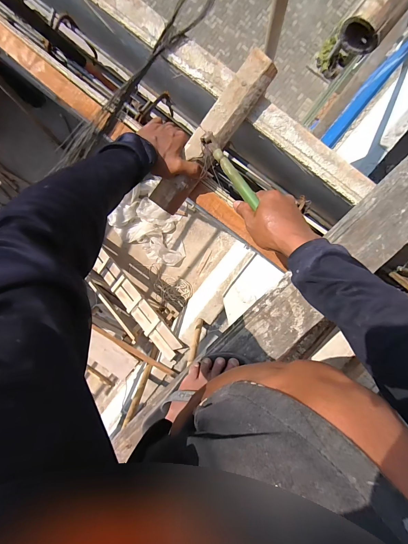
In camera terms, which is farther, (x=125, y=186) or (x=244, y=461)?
(x=125, y=186)

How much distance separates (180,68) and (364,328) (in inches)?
19.46

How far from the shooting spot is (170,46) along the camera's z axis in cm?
42.6

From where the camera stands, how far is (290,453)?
14.7 cm

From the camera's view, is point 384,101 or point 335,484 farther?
point 384,101

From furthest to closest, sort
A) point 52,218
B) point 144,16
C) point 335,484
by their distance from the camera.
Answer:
point 144,16 → point 52,218 → point 335,484

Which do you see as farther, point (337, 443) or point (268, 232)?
point (268, 232)

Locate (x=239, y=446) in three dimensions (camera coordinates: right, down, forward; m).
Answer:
(0.021, 0.105, 0.164)

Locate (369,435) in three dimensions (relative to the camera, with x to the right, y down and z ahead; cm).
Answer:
(8.7, 8.5, 14.5)

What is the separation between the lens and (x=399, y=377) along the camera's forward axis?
0.796 feet

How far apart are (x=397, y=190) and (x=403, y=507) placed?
461 millimetres

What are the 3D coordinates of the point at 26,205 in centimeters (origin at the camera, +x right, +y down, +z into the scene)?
(-16.6, -6.2, 22.8)

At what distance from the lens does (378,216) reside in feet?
1.47

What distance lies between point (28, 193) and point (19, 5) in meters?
0.41

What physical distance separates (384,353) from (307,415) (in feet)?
0.47

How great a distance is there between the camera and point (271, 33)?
1.15 m

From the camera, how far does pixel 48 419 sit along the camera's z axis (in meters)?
0.15

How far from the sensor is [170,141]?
0.42 meters

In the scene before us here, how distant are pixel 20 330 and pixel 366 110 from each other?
294.1cm

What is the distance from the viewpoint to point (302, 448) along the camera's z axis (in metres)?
0.15

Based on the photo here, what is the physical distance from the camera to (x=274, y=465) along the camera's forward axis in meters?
0.15

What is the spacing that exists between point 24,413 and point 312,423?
0.16 m

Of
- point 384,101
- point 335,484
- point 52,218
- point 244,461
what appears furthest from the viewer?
point 384,101
